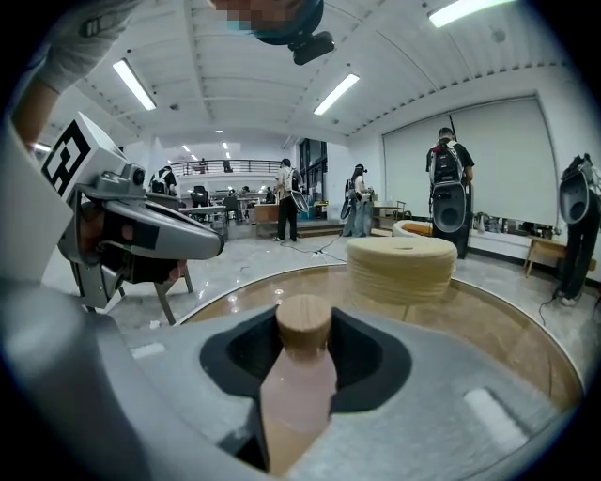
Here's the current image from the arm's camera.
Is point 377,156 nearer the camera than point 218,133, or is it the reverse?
point 377,156
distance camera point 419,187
about 8.4 feet
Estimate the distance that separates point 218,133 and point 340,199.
about 19.8 feet
